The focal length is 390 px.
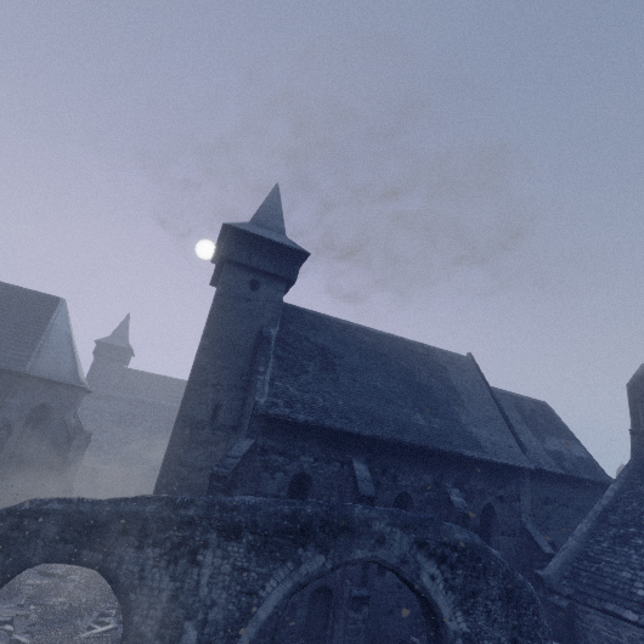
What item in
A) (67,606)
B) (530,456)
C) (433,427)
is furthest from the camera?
(530,456)

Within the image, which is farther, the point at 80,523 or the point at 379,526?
the point at 379,526

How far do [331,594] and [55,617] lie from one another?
8412 millimetres

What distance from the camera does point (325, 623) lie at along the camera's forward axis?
13.4 metres

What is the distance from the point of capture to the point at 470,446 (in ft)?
57.0

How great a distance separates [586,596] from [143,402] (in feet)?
122

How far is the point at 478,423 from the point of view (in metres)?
19.0

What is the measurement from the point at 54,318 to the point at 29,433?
20.0 feet

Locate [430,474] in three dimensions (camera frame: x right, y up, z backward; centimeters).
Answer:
(459, -642, -1630)

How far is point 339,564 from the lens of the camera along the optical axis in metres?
10.1

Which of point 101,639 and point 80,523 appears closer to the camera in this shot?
point 80,523

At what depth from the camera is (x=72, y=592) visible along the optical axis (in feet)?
48.5

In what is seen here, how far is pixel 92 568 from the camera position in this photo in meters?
8.75

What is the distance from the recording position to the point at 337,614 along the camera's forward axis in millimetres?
13163

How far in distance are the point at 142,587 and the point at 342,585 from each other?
7.13 meters

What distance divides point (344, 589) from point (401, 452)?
5.22 meters

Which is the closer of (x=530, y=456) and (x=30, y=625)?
(x=30, y=625)

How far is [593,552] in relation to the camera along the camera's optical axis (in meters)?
15.0

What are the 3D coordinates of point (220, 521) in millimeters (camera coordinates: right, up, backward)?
(-2409, -4811, -9636)

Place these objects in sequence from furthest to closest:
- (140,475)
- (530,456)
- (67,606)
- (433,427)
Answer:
1. (140,475)
2. (530,456)
3. (433,427)
4. (67,606)

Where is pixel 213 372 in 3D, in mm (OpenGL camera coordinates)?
(-4554, -2156, -16776)

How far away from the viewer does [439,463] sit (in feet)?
54.4

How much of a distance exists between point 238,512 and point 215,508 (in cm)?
57
